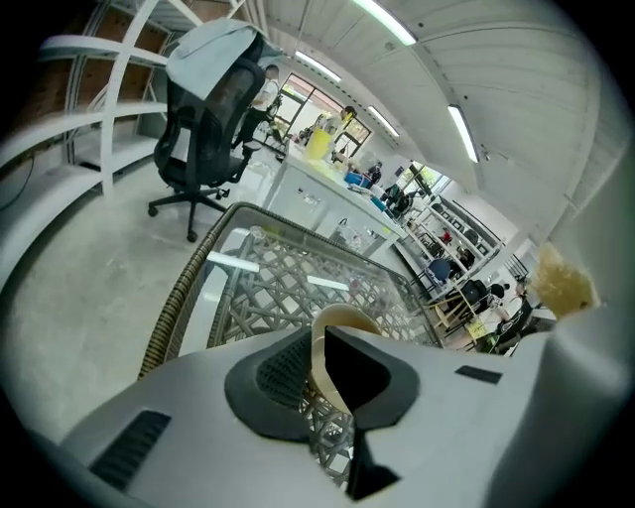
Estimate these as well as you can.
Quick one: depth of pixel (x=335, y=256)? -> 14.6 in
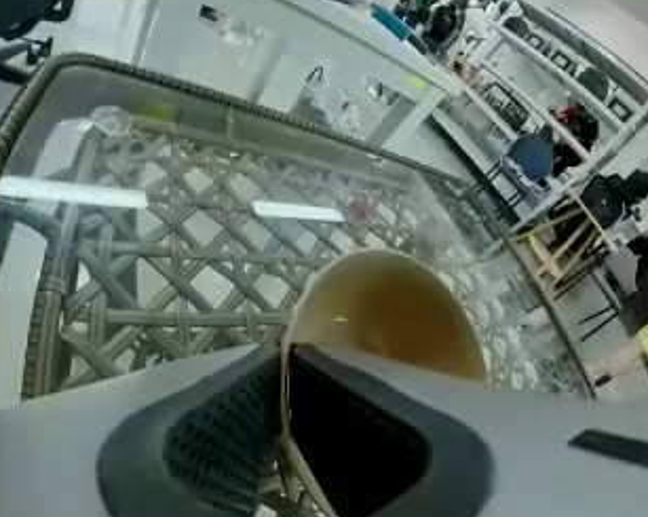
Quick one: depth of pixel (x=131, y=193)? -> 7.1 in
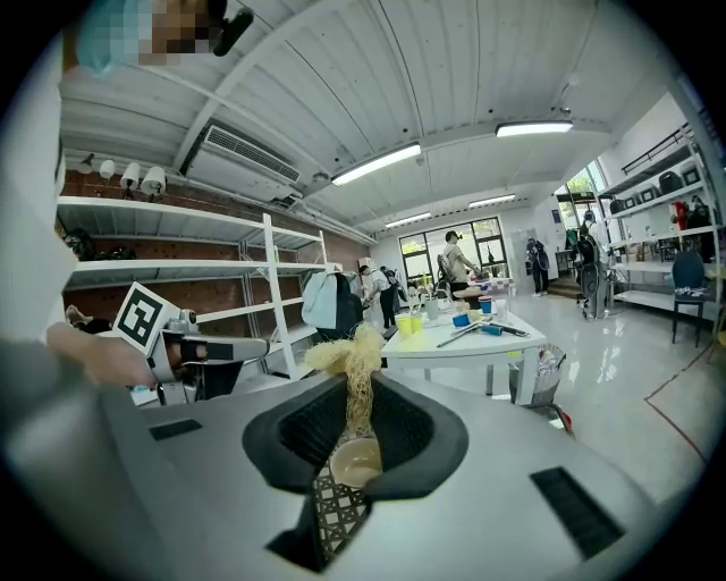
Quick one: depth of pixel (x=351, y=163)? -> 90.2 in
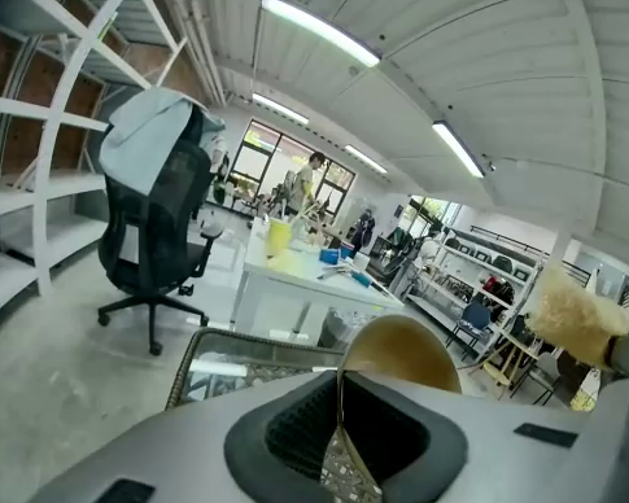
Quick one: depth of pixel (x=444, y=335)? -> 104.8 in
